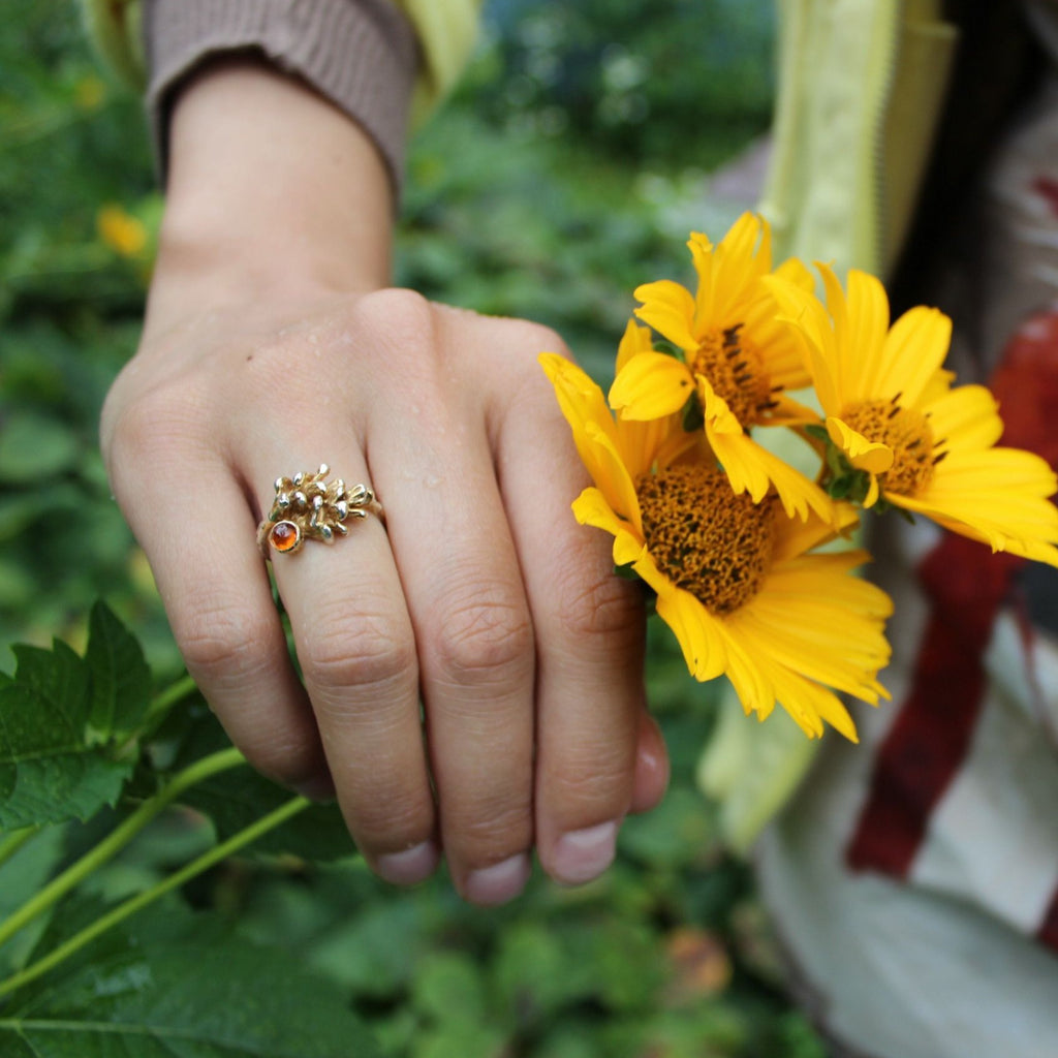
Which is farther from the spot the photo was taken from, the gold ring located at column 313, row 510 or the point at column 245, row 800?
the point at column 245, row 800

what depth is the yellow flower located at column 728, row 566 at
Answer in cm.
24.2 centimetres

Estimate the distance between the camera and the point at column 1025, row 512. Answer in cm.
24.5 centimetres

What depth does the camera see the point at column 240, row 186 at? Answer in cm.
30.1 centimetres

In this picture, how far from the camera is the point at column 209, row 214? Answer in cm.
29.7 centimetres

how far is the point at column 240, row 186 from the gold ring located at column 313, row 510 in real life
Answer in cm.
10.0 centimetres

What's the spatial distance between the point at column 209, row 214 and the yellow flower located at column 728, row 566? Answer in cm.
13.1 centimetres

